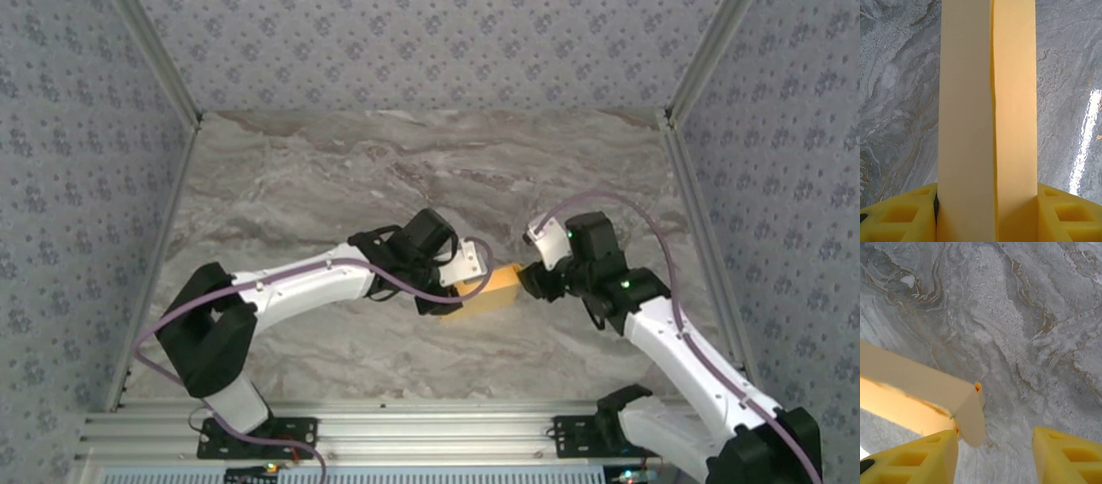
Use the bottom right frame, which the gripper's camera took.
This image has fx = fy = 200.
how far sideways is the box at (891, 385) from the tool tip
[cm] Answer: Left by 5.9 centimeters.
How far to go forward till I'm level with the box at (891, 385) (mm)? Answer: Roughly 28 millimeters.
